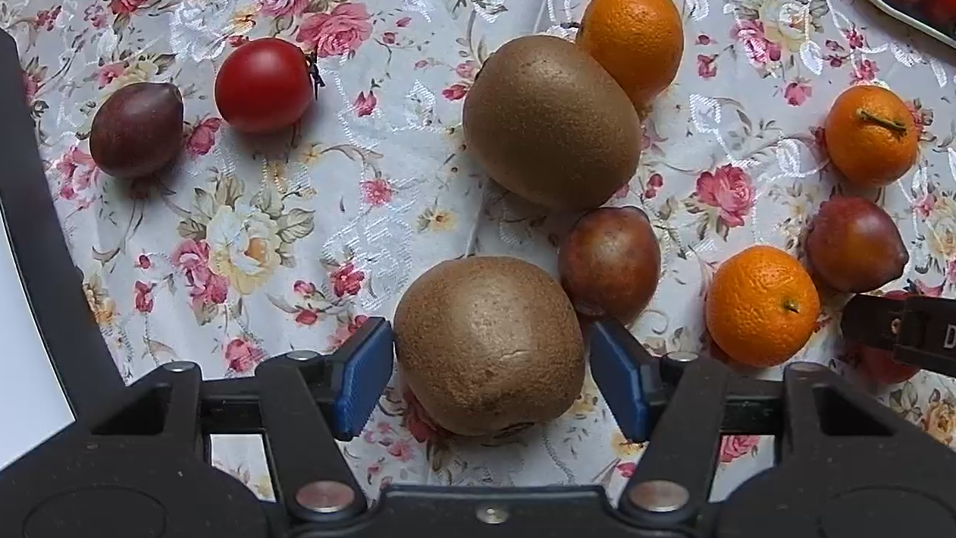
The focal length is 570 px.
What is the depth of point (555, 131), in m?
0.159
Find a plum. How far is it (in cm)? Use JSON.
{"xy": [137, 125], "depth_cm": 16.8}
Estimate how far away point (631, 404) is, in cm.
10.1
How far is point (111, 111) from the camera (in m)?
0.166
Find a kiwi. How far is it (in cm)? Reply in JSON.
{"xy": [487, 331], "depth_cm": 14.6}
